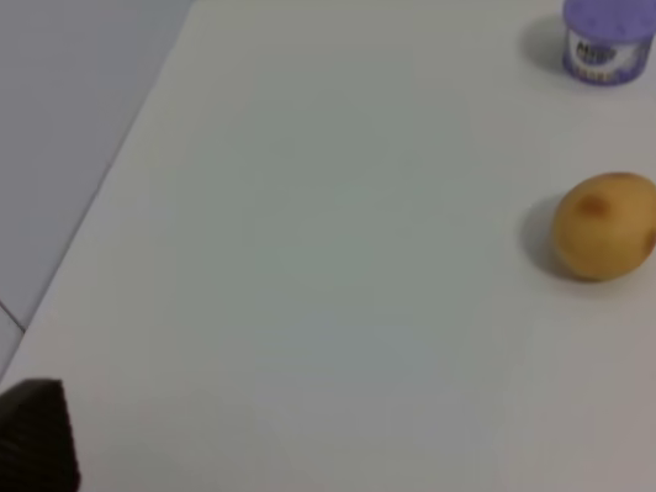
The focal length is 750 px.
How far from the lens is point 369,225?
50.7cm

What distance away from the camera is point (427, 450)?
40.1cm

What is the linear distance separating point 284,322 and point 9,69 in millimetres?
223

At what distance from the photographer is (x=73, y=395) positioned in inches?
17.47

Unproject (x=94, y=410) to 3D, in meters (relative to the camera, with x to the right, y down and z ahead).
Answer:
(-0.134, 0.094, 0.436)

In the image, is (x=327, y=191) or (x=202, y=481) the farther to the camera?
(x=327, y=191)

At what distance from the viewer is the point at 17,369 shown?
0.459 meters

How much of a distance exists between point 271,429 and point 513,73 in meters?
0.346

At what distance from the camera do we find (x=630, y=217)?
0.415 meters

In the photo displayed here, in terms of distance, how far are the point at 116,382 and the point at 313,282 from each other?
0.133 metres

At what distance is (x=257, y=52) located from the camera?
641 mm

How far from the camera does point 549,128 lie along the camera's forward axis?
55.0cm

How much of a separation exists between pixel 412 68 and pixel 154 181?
22.6 centimetres

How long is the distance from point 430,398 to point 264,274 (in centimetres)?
13.7

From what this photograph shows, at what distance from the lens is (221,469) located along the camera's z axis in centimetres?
40.6

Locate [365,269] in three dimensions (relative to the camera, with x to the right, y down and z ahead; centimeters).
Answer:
(2.4, 1.5, 48.4)

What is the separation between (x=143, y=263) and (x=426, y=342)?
0.644ft

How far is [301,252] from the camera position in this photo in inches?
19.59

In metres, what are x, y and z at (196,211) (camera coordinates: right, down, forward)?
(-0.093, -0.024, 0.530)

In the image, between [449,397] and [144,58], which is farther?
[144,58]

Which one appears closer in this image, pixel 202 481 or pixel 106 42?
pixel 202 481
